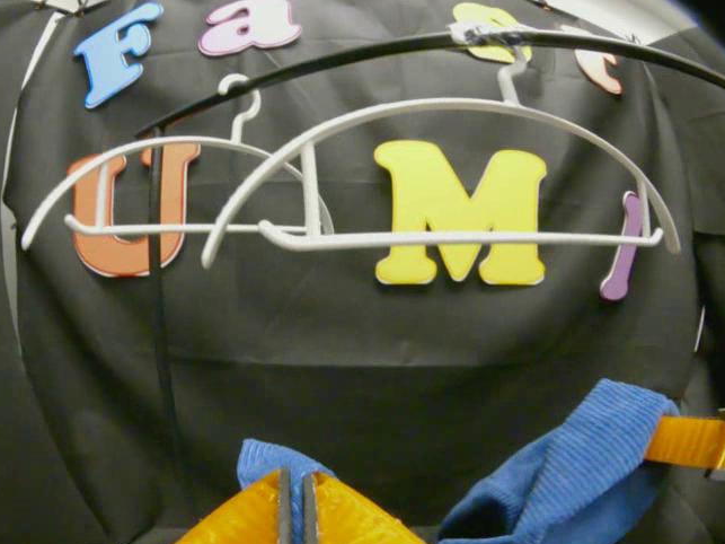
The black upright pole located at column 160, row 330 and pixel column 531, row 203: which is further from the camera?
pixel column 531, row 203
Between the black upright pole located at column 160, row 330 and pixel column 166, row 253, how far is it?
~20.4cm
Judge whether pixel column 409, row 301 lies more than 30cm away from the camera.
yes
Camera-to-pixel column 491, row 108 range?
~19.8cm
For this image, determine the depth of pixel column 166, row 253.
~57.8cm
